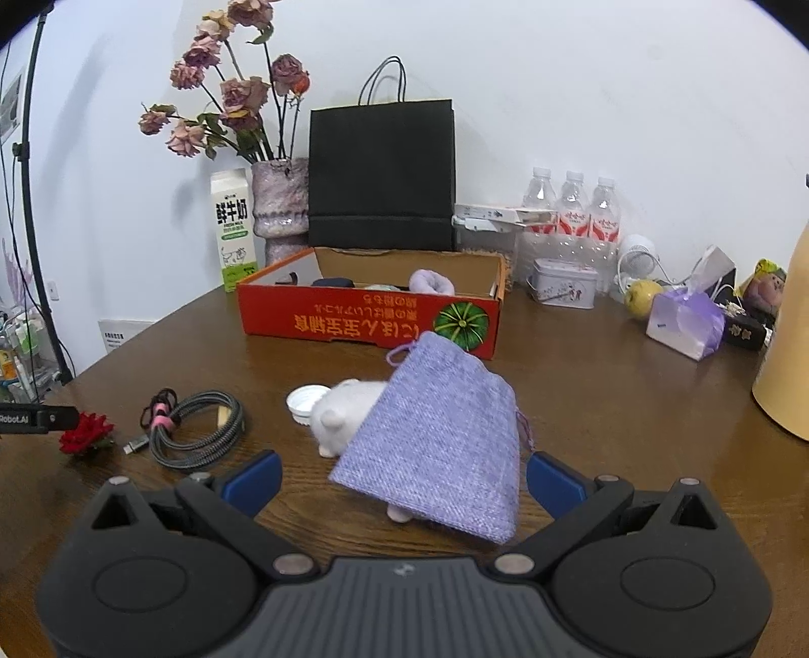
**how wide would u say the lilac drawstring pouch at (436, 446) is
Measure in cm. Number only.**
9.2

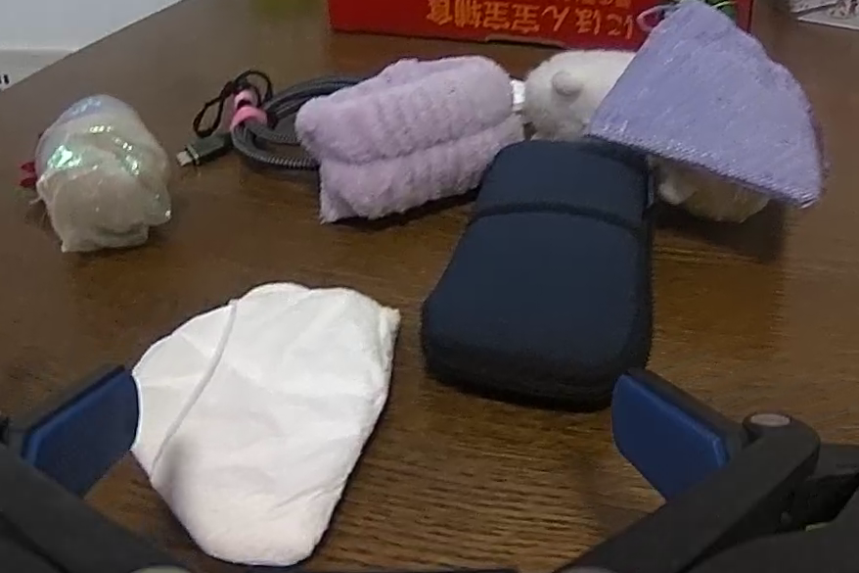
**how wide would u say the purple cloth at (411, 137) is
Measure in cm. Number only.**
8.8

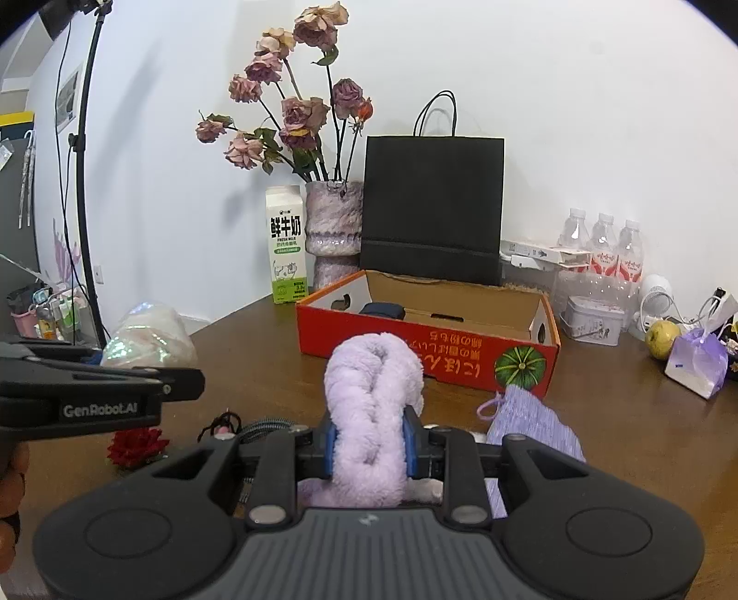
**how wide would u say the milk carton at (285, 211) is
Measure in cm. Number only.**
7.0

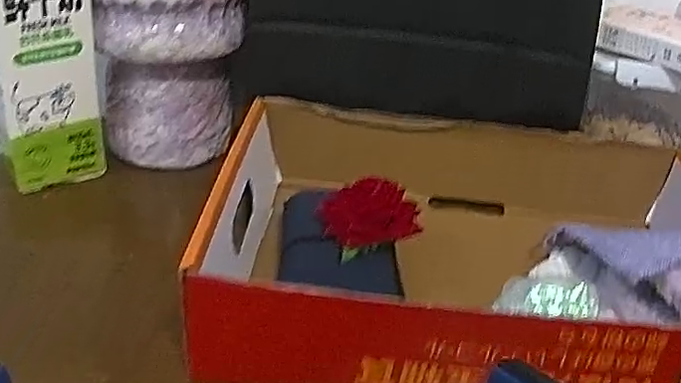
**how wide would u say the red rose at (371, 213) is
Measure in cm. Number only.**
5.3

